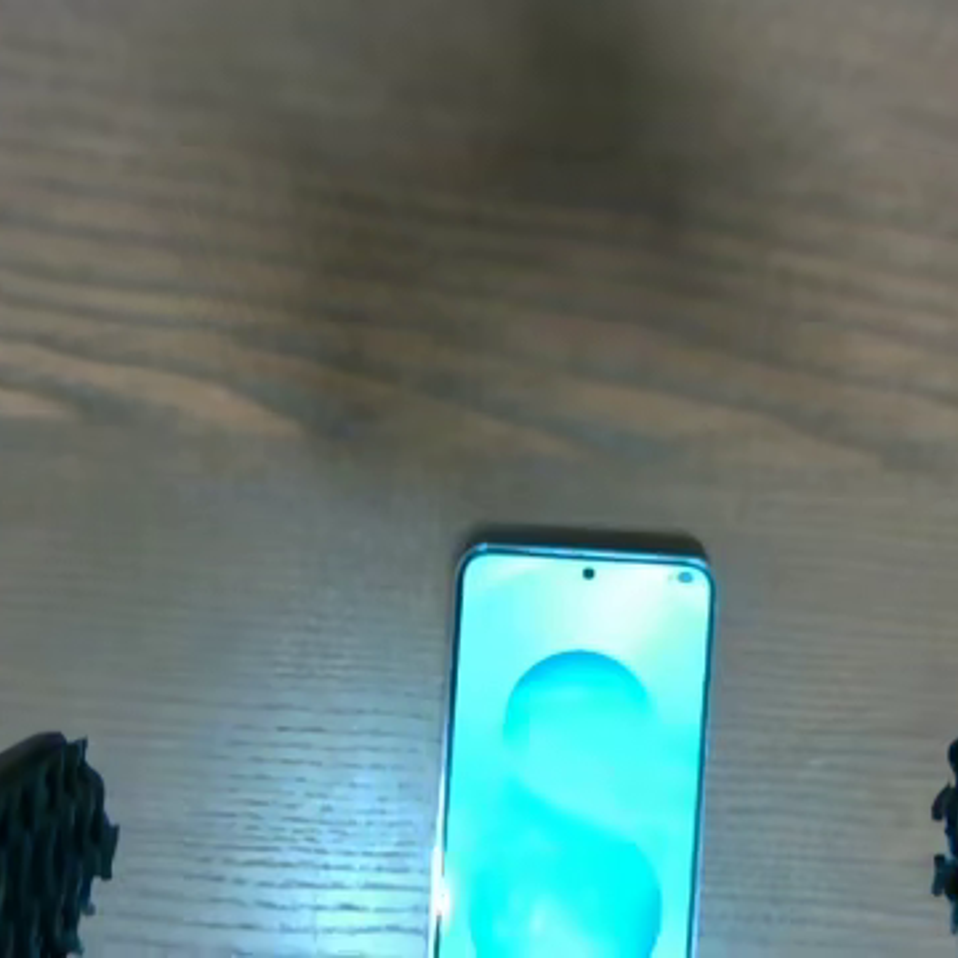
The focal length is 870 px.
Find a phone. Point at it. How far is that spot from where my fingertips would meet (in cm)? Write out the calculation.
Where the fingertips would meet: pixel (527, 787), depth: about 9.5 cm
Phone: pixel (568, 826), depth: about 22.6 cm
Ahead = object depth - fingertip depth = 22.6 - 9.5 = 13.1 cm
Right of the fingertips: about 0.9 cm
Down from the fingertips: about 5.7 cm
Distance = sqrt(ahead^2 + right^2 + down^2) = sqrt(13.1^2 + 0.9^2 + 5.7^2) = 14.3 cm
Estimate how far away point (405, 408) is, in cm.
23.4
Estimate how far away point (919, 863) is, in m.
0.243
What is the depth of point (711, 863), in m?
0.239
